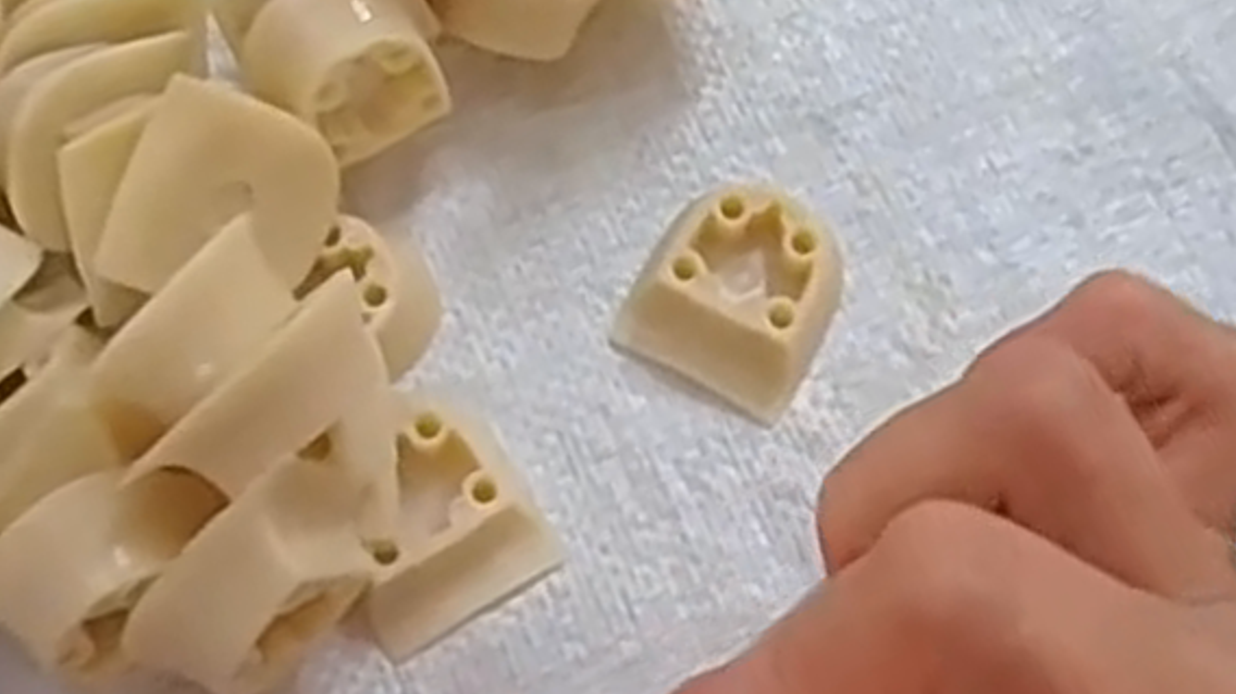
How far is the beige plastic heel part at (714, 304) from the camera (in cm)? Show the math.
Edges: (790, 197), (689, 386)
Physical span ~ 4.4 cm
Span in the image = sqrt((790 - 689)**2 + (386 - 197)**2) = 214 px
Focal length ~ 1580 px
Depth = focal length * physical span / span in the image = 1580 * 4.4 / 214 = 32.5 cm
